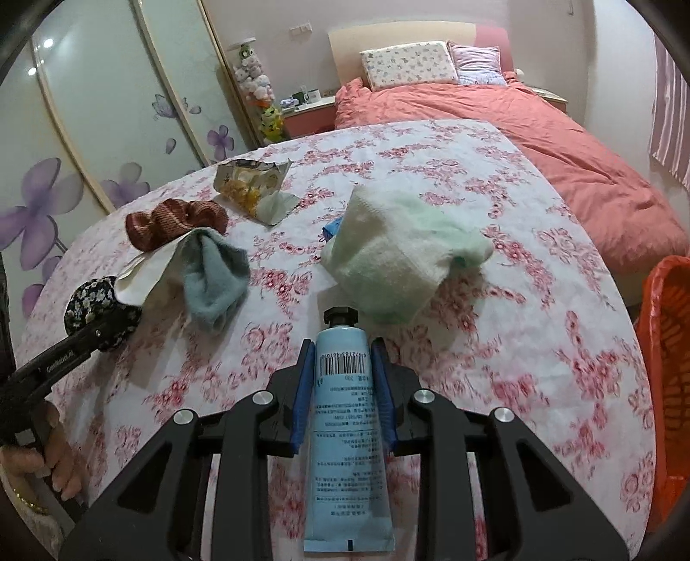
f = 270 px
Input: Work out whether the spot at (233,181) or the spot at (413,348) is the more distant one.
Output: The spot at (233,181), it's more distant.
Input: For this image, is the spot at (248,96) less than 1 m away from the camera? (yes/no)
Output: No.
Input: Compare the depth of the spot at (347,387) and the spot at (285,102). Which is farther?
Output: That's the spot at (285,102).
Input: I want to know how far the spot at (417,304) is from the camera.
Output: The spot at (417,304) sits about 0.115 m away.
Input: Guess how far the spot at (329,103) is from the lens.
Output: It's 1.596 m away.
